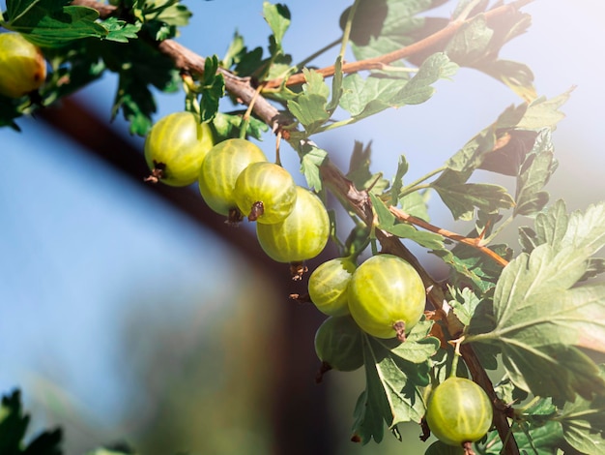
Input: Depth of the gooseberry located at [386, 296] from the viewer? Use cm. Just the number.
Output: 18.7
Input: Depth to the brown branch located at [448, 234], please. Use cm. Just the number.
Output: 21.1
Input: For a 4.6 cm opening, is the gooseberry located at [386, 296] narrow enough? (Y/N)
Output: Y
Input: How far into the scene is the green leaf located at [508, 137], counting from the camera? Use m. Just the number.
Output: 0.209
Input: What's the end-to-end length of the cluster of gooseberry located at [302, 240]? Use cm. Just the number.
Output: 10.6
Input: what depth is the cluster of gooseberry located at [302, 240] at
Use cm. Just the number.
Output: 20.6
